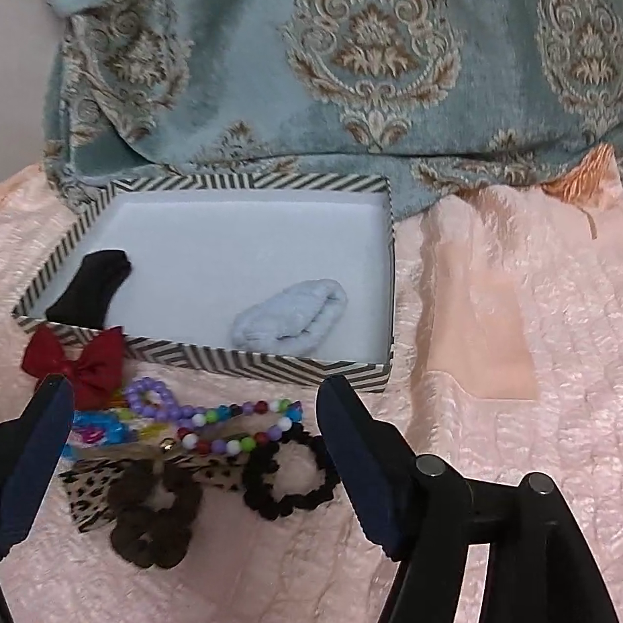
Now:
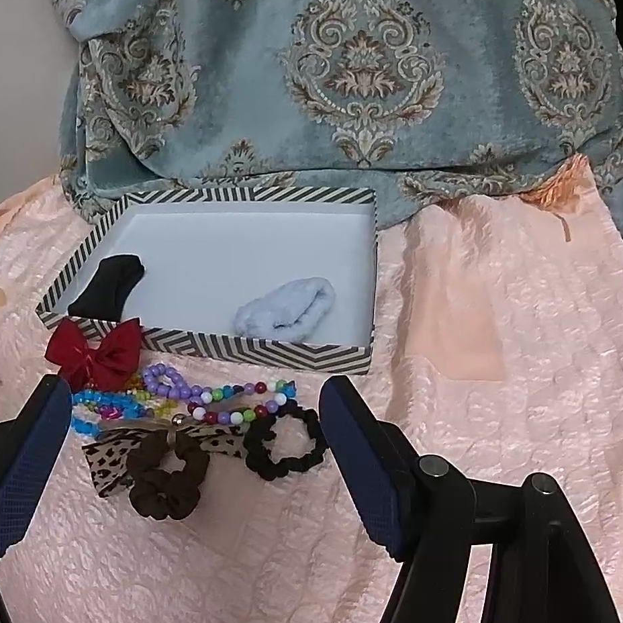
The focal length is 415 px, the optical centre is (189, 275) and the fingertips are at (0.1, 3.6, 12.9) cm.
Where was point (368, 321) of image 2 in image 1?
[386, 333]
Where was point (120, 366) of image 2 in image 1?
[100, 382]
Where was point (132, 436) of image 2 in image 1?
[114, 465]
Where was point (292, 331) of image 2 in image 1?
[298, 343]
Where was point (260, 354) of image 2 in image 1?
[261, 369]
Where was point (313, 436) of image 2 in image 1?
[321, 466]
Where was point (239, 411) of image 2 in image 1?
[236, 438]
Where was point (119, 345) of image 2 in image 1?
[99, 357]
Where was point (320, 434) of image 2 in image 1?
[329, 461]
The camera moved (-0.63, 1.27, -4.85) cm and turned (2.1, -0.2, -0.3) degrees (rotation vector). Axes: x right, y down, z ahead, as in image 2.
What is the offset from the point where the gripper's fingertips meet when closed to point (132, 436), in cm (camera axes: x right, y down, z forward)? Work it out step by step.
Match in image 1: (114, 465)
Lens distortion: too large to triangulate
Depth by eye ≈ 29.7 cm
Right of the camera ≈ -4.3 cm
Down from the camera ≈ 12.3 cm
From the fingertips = (right, down, depth) − fingertips = (-4.3, 12.3, 29.7) − (0.1, 3.6, 12.9) = (-4.4, 8.7, 16.8) cm
Is that point where the fingertips would close? no
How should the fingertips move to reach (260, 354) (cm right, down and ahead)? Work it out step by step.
Match in image 1: (261, 369)
Lens distortion: small
Without the rotation = (261, 369) rotated by (-2.1, 0.2, 0.3) degrees = (263, 386)
Parallax in y = 386 − 354 = 32 px
Pixels from centre = 386 − 275 = 111 px
Depth = (focal length × move down − pixels from centre × move ahead) / parallax = (415 × 1.27 − 111 × (-4.85)) / 32 = (527.05 − (-538.35)) / 32 = 1065.4 / 32 = 33.3 cm
Right of the camera ≈ 5.8 cm
Down from the camera ≈ 6.5 cm
From the fingertips = (right, down, depth) − fingertips = (5.8, 6.5, 33.3) − (0.1, 3.6, 12.9) = (5.7, 2.9, 20.4) cm
Is that point where the fingertips would close? no
